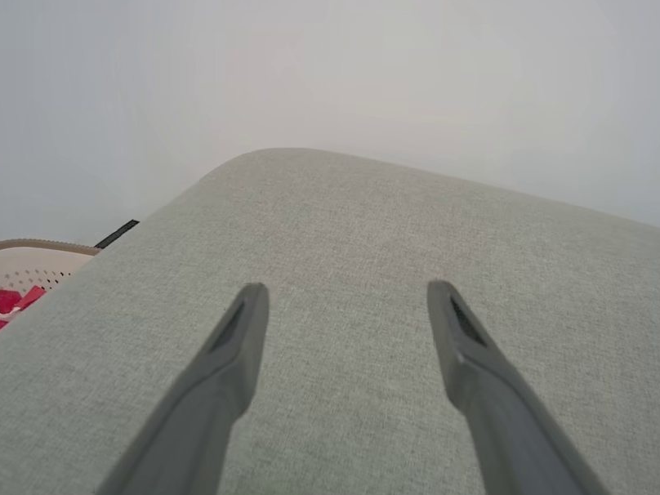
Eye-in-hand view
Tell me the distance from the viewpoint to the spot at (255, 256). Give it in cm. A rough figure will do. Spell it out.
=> Twenty-seven centimetres
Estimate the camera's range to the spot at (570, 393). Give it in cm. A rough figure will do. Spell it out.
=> Nineteen centimetres
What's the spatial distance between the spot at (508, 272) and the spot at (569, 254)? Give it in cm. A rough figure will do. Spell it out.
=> Five centimetres
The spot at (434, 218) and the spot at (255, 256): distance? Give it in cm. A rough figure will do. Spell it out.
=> Thirteen centimetres
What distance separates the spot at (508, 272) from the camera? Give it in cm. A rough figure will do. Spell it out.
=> Twenty-five centimetres
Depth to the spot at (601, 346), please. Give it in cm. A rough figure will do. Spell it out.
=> Twenty-one centimetres
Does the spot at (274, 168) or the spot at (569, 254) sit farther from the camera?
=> The spot at (274, 168)
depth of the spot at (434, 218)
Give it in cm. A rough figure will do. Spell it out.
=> Thirty centimetres
